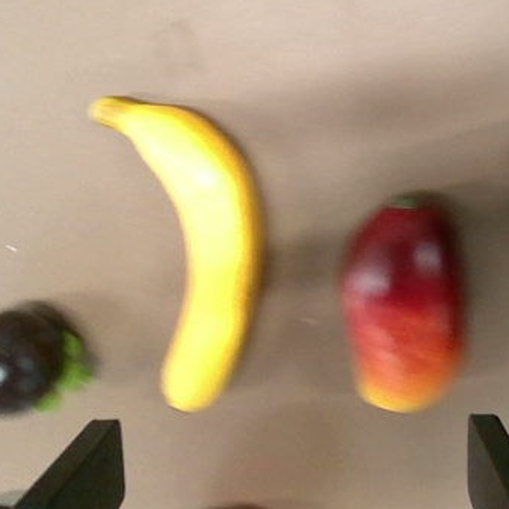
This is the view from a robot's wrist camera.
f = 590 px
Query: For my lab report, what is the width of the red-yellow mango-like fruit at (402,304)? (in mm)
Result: Around 62 millimeters across.
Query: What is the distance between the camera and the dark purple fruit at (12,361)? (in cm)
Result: About 33 centimeters.
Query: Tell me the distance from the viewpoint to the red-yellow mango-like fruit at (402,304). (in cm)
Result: 28 centimeters from the camera.
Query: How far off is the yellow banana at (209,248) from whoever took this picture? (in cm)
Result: I'd say 31 centimeters.
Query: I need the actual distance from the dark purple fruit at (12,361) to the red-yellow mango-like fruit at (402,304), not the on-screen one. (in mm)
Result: Around 221 millimeters.
